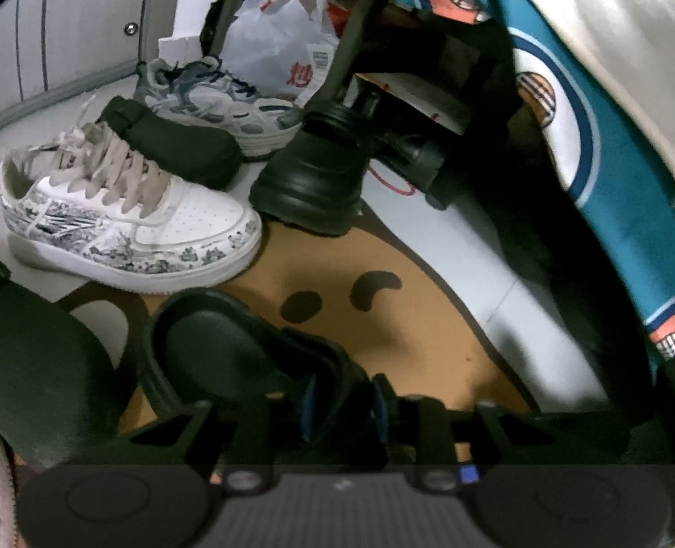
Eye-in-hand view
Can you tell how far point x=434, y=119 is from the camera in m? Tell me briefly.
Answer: 0.415 metres or so.
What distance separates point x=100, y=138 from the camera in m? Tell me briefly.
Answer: 0.209 metres or so.
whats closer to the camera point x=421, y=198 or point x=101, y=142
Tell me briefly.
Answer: Going with point x=101, y=142.
